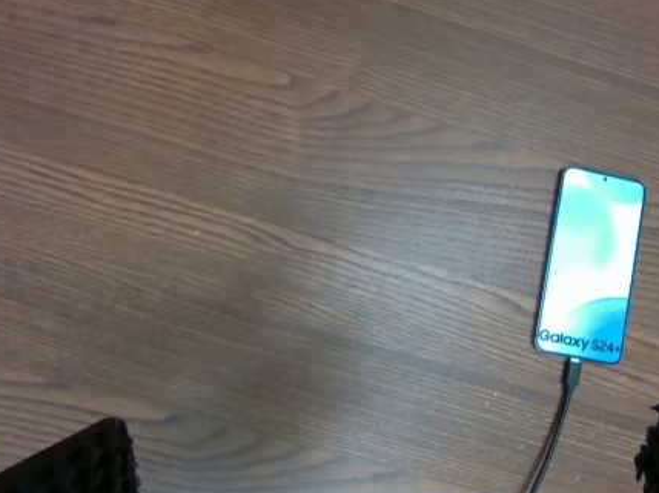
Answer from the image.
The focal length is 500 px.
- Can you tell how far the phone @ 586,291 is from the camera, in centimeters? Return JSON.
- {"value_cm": 41.2}
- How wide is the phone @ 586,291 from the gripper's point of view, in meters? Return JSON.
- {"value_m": 0.074}
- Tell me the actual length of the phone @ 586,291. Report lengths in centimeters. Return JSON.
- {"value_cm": 15.5}
